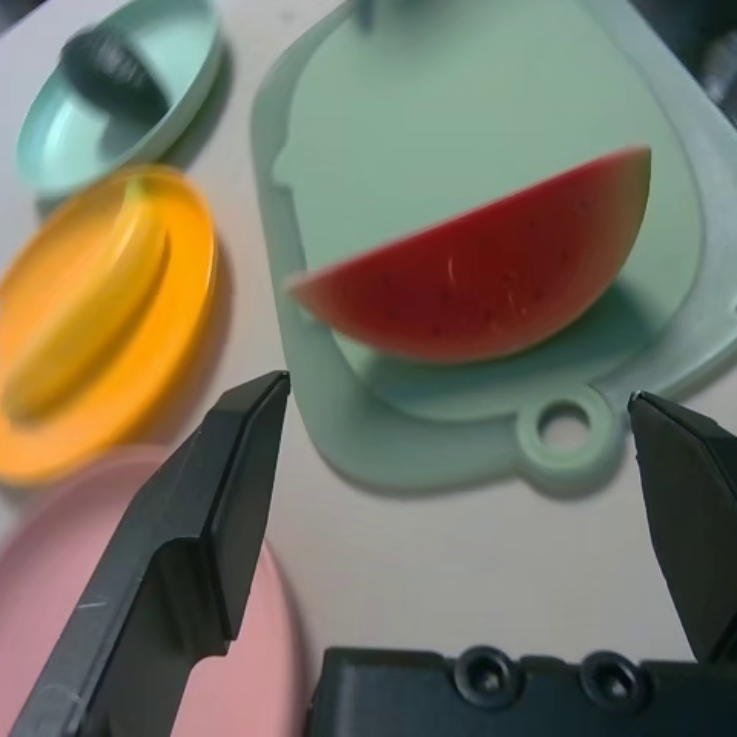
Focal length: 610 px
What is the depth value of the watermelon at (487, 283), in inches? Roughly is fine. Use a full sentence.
The watermelon at (487, 283) sits 9in from the camera.
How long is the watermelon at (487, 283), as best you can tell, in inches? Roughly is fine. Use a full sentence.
Taking its longest dimension, the watermelon at (487, 283) measures about 4in.
